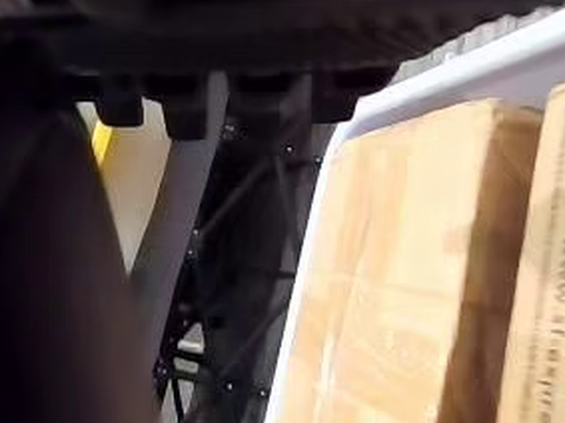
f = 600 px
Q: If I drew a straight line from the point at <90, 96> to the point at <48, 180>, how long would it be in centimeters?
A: 4.3
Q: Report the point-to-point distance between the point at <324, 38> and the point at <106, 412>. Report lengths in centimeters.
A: 4.7
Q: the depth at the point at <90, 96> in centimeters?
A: 9.2
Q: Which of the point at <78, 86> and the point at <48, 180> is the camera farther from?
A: point at <78, 86>
